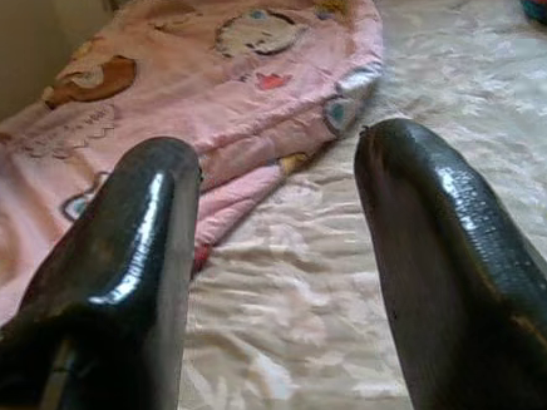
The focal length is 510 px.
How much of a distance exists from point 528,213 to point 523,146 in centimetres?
14.3

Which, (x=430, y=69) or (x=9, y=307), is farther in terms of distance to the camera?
(x=430, y=69)

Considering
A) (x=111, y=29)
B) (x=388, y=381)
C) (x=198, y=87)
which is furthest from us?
(x=111, y=29)

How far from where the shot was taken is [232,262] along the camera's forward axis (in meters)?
0.56

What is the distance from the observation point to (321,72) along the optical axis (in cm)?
84.5

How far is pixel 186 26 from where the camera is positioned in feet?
3.47

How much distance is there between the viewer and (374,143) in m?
0.09

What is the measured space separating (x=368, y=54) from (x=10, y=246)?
596 millimetres

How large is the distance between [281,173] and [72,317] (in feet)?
1.95

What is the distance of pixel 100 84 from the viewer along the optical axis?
89.7 cm

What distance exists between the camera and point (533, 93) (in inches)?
30.69

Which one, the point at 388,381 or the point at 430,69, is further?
the point at 430,69

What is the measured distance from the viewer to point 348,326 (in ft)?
1.56

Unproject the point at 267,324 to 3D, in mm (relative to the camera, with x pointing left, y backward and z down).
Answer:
(7, -487, 117)

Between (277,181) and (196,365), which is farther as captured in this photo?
(277,181)

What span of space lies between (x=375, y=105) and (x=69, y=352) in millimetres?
773

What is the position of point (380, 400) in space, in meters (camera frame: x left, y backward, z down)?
(-0.089, -0.413, 0.164)

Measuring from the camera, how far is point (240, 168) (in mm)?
643

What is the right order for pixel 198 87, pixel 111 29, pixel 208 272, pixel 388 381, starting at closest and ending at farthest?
pixel 388 381 → pixel 208 272 → pixel 198 87 → pixel 111 29

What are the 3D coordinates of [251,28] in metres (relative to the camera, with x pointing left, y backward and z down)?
(0.045, -1.019, -0.347)

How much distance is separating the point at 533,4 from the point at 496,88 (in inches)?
10.39

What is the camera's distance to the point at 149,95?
2.783 feet

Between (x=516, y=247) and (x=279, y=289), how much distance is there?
46.5 centimetres
